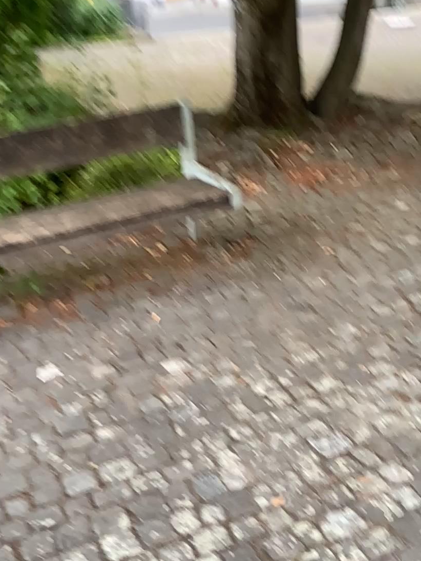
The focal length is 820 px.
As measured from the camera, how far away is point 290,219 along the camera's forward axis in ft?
14.7

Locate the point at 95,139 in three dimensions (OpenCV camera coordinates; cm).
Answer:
(-56, -69, 398)

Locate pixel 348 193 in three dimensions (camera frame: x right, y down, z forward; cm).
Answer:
(83, -53, 491)

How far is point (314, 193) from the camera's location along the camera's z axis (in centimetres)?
495

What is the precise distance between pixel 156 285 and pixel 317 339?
960mm

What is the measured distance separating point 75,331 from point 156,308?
369 millimetres

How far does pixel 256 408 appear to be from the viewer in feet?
8.94

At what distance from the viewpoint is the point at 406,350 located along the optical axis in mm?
3005

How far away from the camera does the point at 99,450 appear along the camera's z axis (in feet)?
8.45

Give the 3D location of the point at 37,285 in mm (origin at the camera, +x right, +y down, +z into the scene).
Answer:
(-825, 22, 3910)

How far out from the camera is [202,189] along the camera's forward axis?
3.91 m

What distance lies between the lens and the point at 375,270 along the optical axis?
3764 mm

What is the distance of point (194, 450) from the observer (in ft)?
8.31

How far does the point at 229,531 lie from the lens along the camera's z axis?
2182 millimetres
